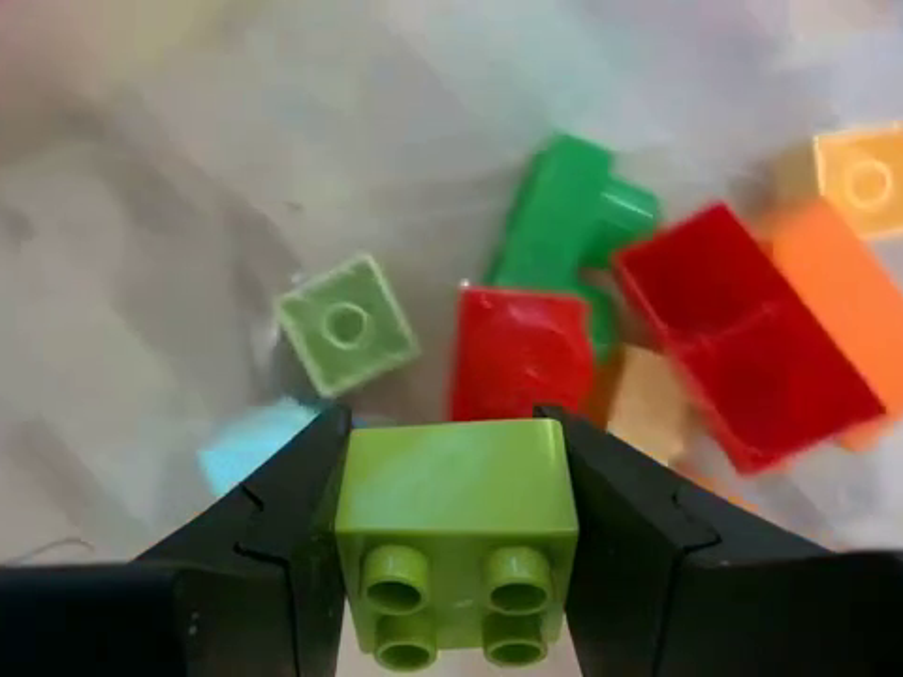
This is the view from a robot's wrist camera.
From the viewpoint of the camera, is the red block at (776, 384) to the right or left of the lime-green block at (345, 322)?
right
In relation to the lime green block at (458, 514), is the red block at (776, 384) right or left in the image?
right
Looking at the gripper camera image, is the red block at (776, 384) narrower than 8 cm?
yes
